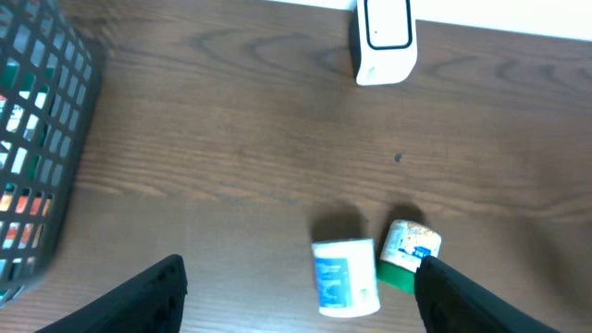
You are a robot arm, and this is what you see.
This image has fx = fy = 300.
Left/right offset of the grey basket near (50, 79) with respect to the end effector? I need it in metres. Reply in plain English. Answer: The left-right offset of the grey basket near (50, 79) with respect to the end effector is 0.283m left.
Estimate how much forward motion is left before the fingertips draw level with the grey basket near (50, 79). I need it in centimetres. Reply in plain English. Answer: Projected onto the approach axis, the distance from the fingertips to the grey basket near (50, 79) comes to 27.8cm.
